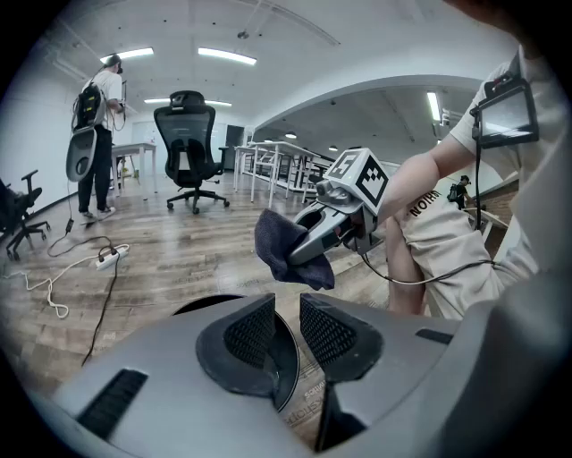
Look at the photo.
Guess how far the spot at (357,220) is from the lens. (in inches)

7.0in

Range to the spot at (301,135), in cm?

439.3cm

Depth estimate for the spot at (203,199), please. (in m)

1.634m

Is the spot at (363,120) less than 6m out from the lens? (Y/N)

Y

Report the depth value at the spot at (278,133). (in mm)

4495mm

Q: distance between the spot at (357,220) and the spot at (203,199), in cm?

194.8cm

